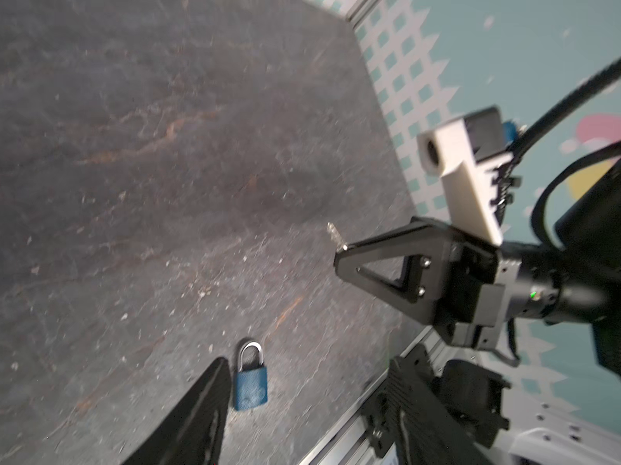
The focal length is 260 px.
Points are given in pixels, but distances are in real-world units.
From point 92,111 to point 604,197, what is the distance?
43.4 centimetres

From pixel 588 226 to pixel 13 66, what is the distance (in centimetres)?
48.1

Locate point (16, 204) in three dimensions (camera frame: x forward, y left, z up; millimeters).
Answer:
(215, 249, 23)

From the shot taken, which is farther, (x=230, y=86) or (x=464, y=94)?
(x=464, y=94)

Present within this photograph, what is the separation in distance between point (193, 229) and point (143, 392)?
154 millimetres

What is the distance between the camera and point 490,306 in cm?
16.5

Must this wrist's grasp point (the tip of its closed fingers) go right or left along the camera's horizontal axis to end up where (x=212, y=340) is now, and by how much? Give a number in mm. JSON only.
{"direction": "left", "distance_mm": 106}

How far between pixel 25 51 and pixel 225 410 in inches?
14.16

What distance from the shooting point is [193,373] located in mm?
268

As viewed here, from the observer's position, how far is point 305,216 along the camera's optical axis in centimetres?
41.2

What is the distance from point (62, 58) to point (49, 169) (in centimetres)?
11.6

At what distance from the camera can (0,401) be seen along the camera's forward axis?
19.0 cm

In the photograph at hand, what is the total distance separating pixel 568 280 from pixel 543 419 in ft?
0.79

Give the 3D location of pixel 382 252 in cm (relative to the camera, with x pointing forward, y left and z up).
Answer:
(19.3, -5.3, -1.3)

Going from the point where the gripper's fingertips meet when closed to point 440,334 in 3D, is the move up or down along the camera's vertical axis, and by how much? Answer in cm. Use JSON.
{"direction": "down", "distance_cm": 2.0}

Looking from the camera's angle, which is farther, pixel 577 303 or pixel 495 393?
pixel 495 393

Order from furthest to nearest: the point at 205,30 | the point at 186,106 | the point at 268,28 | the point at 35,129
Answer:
the point at 268,28 → the point at 205,30 → the point at 186,106 → the point at 35,129

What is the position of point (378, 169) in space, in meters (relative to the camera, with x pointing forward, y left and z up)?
(0.577, -0.151, 0.133)

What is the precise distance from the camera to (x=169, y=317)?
26.6 centimetres

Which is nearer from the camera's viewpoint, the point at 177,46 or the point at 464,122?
the point at 464,122

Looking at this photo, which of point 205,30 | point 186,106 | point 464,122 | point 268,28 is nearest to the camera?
point 464,122

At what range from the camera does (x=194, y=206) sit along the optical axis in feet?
1.01

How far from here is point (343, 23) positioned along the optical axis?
25.08 inches

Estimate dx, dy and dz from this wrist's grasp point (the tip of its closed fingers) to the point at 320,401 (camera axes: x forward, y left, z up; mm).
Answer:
(257, -16, -162)

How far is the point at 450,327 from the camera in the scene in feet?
0.60

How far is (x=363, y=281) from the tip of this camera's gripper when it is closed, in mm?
114

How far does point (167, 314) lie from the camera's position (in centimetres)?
26.6
